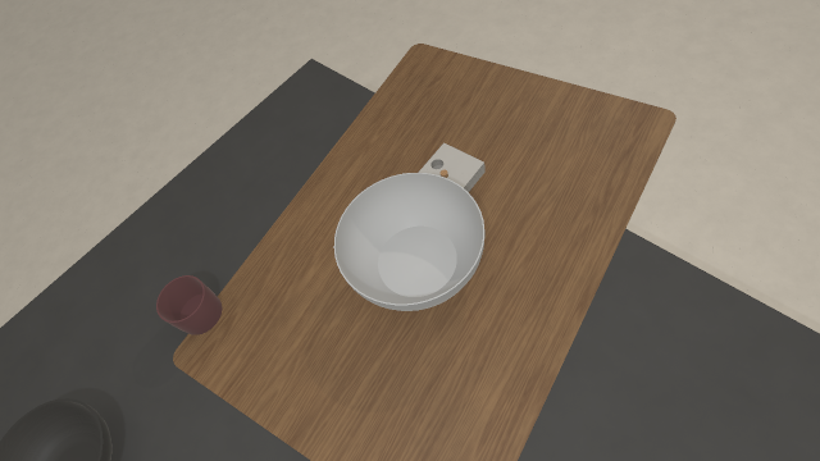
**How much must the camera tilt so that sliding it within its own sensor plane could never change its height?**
Approximately 32°.

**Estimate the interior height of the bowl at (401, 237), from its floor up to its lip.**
Approximately 69 mm.

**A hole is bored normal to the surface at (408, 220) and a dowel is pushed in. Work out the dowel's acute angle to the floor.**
Approximately 50°.

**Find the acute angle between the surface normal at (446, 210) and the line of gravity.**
Approximately 52°.

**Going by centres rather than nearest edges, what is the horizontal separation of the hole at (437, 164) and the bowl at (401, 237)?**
Approximately 147 mm.

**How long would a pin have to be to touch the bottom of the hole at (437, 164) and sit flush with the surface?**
Approximately 14 mm.

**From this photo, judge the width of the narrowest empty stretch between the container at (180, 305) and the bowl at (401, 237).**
Approximately 180 mm.

